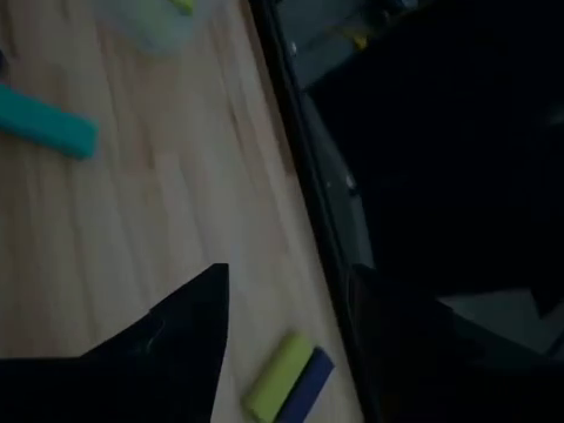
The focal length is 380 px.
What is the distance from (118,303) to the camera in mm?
246

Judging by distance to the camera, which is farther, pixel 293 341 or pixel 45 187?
pixel 293 341

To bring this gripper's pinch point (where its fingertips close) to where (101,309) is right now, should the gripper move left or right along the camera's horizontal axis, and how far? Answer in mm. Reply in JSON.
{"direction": "left", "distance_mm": 119}

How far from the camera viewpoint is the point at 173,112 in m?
0.32

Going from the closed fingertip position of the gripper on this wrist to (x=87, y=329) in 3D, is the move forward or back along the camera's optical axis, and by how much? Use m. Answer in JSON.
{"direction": "forward", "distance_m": 0.120}

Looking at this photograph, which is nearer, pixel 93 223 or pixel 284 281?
pixel 93 223

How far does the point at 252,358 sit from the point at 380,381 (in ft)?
0.78

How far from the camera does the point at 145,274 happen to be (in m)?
0.26

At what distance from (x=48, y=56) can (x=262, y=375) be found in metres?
0.29

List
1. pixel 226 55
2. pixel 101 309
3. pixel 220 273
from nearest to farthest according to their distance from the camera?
1. pixel 220 273
2. pixel 101 309
3. pixel 226 55

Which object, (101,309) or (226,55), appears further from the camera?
(226,55)

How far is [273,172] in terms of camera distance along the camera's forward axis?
0.38m

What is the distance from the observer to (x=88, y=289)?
23.6cm

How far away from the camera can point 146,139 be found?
292mm

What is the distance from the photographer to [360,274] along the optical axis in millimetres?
97

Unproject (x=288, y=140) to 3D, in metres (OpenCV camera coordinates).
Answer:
(0.006, -0.075, 0.402)

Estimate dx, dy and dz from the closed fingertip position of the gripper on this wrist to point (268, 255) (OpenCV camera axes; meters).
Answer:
(-0.014, 0.020, 0.234)

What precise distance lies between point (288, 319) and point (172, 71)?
24.2cm

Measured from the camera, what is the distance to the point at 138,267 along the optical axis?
0.26 metres

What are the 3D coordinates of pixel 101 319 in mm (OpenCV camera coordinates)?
(-117, 70, 236)

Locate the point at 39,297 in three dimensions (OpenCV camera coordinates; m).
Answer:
(-0.146, 0.052, 0.216)

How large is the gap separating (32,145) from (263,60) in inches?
10.11

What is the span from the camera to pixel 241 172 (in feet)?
1.14

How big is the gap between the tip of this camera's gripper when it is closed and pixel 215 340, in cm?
3.1

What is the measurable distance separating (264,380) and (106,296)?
138 mm

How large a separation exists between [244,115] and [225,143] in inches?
1.75

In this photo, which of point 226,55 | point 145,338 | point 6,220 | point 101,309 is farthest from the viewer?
point 226,55
